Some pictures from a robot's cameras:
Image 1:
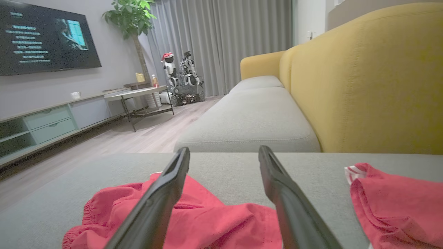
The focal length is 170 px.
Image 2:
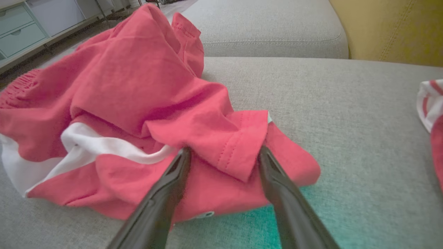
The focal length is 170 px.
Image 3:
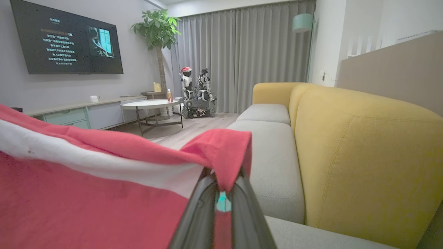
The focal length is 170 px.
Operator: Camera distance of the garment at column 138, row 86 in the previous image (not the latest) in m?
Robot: around 0.11 meters
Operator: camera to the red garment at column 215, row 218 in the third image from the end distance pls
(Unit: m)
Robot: around 0.19 meters
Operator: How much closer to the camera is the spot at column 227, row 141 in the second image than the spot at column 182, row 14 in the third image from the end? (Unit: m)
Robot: 3.28 meters
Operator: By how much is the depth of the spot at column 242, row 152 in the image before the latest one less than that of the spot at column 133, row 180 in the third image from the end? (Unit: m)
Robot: 0.29 meters
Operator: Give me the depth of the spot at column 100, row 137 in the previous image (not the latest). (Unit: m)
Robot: around 0.12 meters
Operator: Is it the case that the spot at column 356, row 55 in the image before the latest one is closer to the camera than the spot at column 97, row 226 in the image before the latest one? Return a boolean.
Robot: false
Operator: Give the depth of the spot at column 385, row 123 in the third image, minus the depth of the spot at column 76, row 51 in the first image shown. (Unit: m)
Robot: -1.80 meters
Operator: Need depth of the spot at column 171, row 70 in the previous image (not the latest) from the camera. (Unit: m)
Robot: around 0.12 meters
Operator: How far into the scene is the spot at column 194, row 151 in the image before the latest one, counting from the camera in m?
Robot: around 0.11 meters
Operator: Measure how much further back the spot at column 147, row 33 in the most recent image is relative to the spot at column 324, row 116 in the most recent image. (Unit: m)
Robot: around 2.50 meters
